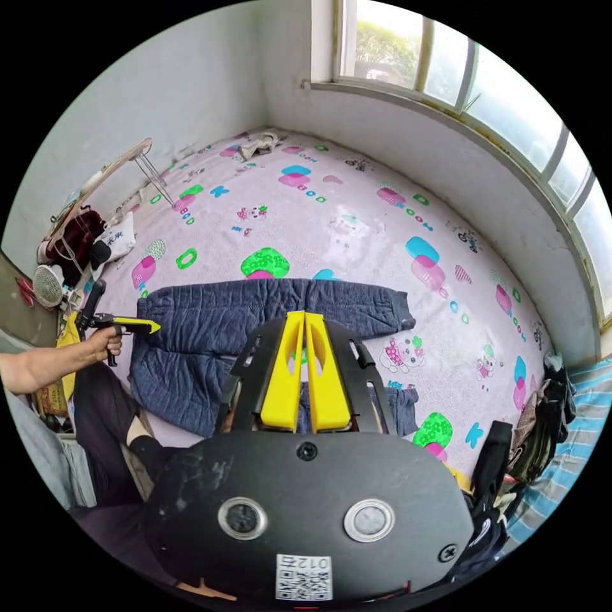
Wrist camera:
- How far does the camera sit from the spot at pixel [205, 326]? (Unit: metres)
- It's about 0.440 metres away.
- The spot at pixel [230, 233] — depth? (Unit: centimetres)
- The depth is 59.3 centimetres.
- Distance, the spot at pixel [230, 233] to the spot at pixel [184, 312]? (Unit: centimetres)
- Roughly 33.3 centimetres in a straight line.
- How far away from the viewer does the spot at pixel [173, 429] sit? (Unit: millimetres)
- Around 351 millimetres.
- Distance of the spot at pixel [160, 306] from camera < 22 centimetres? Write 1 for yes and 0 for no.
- 0
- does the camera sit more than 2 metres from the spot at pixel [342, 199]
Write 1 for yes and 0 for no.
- 0
